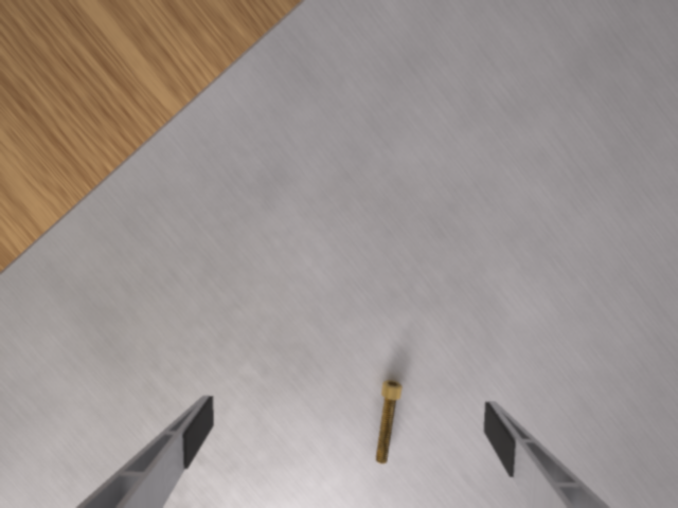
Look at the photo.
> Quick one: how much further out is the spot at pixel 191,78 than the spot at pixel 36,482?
Roughly 644 millimetres farther from the camera.
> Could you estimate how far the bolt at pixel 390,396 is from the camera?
198 millimetres or so.
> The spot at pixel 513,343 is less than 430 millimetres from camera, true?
yes
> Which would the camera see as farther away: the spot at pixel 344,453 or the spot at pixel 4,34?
The spot at pixel 4,34 is farther.
